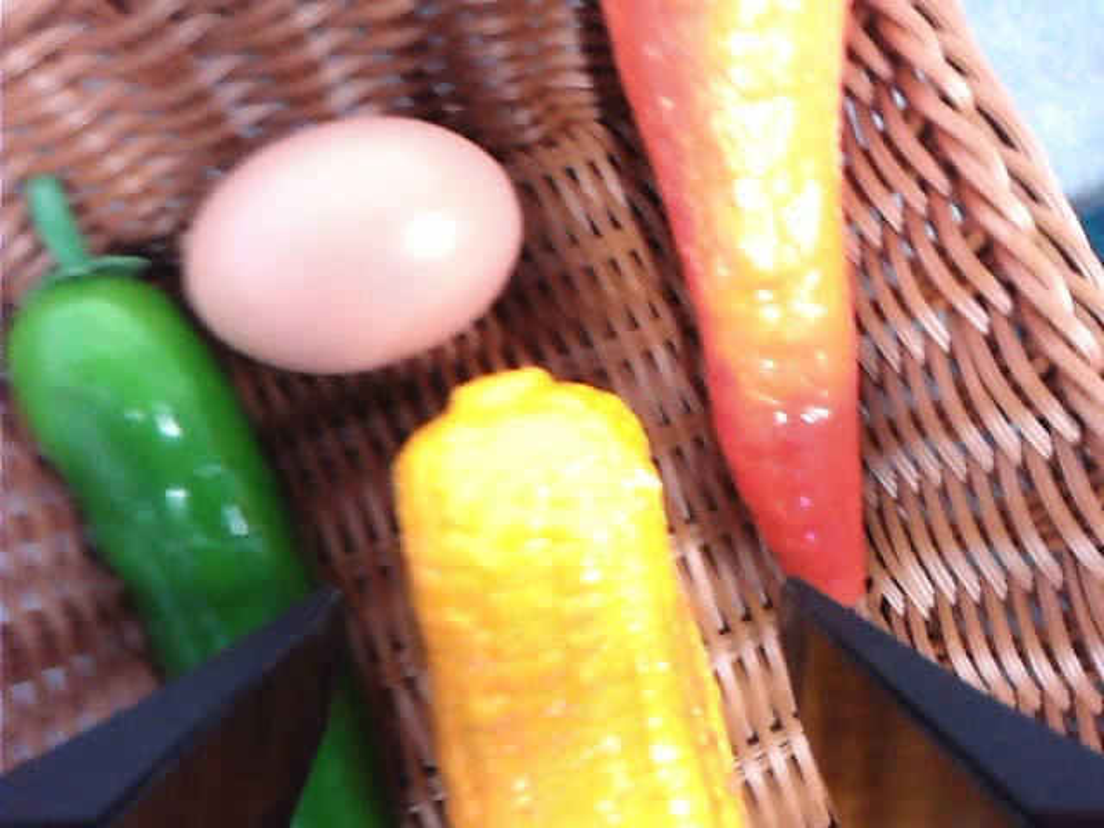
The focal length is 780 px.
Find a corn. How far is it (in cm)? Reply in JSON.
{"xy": [552, 604], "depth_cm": 11.3}
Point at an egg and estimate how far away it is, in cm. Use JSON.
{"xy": [354, 242], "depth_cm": 13.0}
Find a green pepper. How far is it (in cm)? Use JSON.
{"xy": [147, 449], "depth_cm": 13.2}
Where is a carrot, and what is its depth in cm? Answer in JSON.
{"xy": [759, 276], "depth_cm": 12.9}
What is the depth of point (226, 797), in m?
0.09
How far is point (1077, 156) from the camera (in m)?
0.18
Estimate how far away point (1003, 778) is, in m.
0.07
